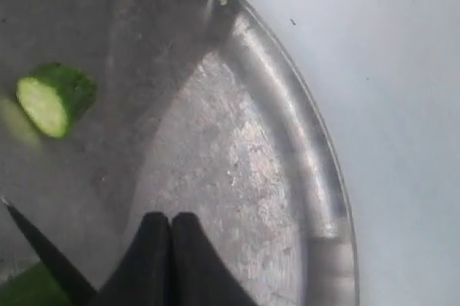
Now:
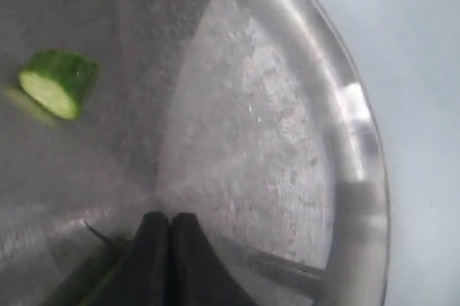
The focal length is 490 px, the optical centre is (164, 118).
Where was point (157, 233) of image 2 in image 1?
on the gripper
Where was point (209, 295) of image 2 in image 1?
on the gripper
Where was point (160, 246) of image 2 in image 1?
on the gripper
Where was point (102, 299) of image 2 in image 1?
on the gripper
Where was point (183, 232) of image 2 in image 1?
on the gripper
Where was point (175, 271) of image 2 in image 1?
on the gripper
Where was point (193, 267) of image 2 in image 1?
on the gripper
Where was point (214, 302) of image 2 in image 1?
on the gripper
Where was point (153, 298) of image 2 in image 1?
on the gripper
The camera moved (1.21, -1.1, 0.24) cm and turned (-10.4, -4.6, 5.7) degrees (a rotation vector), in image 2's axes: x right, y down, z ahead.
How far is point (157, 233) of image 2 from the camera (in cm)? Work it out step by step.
Match in image 1: it moves with the camera, so can't triangulate
Estimated depth ≈ 10.2 cm
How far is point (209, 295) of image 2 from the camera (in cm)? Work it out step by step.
Match in image 1: it moves with the camera, so can't triangulate
Estimated depth ≈ 8.0 cm
